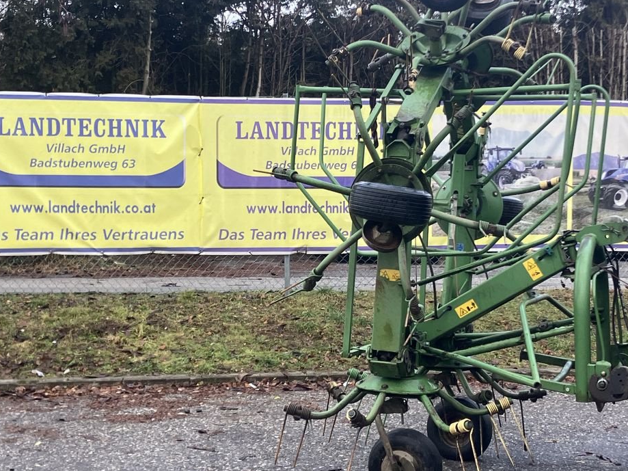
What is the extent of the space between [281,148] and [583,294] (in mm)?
5359

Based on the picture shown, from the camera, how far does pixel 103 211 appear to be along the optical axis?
825 cm

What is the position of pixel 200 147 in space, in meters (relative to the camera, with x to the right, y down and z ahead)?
(-1.25, -0.97, 8.38)

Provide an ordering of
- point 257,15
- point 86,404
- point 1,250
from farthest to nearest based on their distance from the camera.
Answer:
point 257,15, point 1,250, point 86,404

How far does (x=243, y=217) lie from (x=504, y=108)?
347cm

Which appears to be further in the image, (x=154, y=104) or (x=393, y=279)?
(x=154, y=104)

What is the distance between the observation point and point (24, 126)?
8064mm

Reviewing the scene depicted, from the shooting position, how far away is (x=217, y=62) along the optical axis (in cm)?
1523

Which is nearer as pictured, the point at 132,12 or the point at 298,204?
the point at 298,204

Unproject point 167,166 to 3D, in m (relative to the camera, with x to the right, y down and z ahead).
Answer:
(-1.62, -0.76, 8.36)

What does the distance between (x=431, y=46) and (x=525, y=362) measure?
363 cm

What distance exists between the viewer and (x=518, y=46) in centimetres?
381

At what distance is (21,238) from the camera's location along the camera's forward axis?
8.11 m

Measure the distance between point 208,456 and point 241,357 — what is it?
214cm

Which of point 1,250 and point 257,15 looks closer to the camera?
point 1,250

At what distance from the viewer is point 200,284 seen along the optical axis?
30.1 feet

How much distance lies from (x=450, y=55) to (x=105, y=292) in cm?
568

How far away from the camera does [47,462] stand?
4.43m

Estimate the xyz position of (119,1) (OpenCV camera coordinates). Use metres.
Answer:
(-3.46, -4.16, 13.50)

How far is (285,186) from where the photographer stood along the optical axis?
28.1 feet

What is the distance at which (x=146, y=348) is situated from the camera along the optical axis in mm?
6922

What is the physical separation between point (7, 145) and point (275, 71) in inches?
317

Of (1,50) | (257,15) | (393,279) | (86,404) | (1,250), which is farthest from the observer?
(257,15)
